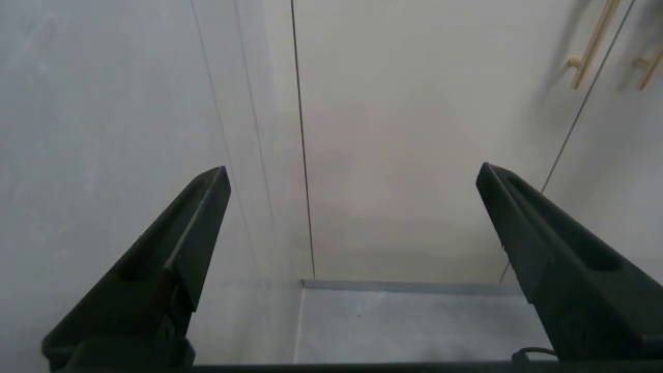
Give the depth of pixel 393,35 relative to the camera. Report lengths in meters.
0.464 m.
Give the depth of pixel 256,268 relative to the camera. Report lengths in meters.
0.413 m.
Give the depth of pixel 183,151 relative to the camera. Report lengths in meters.
0.228 m.
Give the depth of pixel 321,342 relative to the camera. Report lengths in meters.
0.730 m.
